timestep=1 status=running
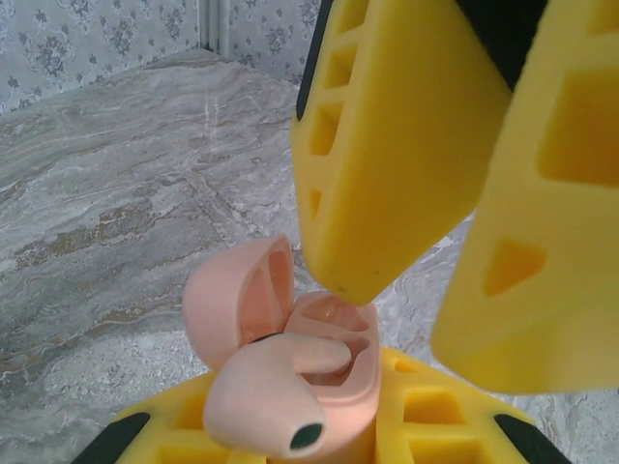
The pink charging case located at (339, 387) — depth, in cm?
6.1 cm

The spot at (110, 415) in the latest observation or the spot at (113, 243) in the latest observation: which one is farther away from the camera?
The spot at (113, 243) in the latest observation

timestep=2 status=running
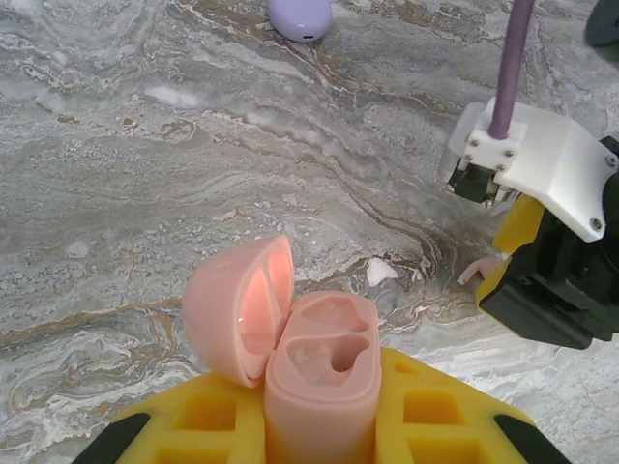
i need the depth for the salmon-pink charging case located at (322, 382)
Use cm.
6.6 cm

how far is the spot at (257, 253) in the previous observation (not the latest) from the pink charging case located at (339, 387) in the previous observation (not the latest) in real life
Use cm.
3.0 cm

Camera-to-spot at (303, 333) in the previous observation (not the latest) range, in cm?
7.8 cm

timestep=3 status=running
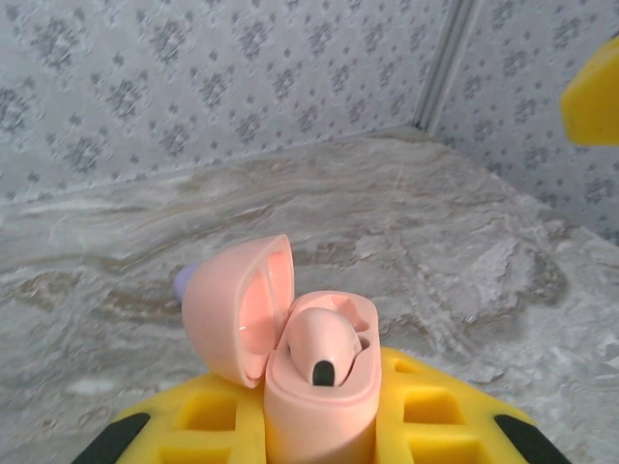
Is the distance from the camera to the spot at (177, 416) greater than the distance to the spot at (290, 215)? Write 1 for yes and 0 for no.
0

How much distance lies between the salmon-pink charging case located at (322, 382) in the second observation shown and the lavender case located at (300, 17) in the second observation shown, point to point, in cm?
28.0 cm

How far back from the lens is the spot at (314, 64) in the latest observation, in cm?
59.8 cm

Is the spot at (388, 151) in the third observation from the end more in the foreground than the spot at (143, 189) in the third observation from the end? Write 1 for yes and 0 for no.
1

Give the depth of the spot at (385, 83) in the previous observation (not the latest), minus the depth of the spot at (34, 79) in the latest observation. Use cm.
-9.3 cm

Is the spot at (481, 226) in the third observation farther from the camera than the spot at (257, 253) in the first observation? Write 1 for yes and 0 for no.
1

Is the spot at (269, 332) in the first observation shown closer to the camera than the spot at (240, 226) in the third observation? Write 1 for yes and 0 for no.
1

